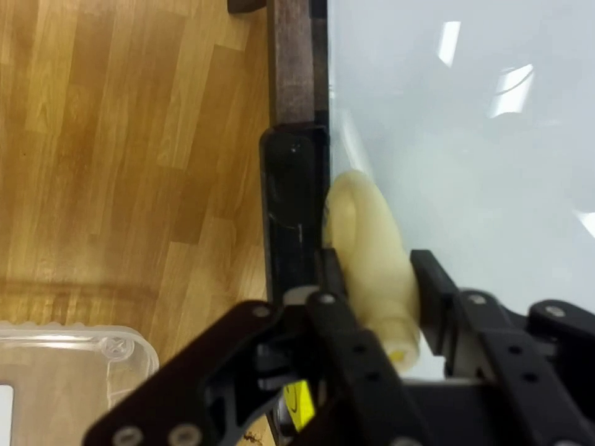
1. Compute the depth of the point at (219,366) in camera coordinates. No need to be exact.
10 cm.
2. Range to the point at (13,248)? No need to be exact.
39 cm.
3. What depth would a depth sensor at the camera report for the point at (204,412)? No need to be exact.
9 cm.
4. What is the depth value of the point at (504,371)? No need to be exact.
9 cm.
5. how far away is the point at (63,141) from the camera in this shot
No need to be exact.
37 cm.
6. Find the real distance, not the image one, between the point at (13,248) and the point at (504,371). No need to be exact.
41 cm.
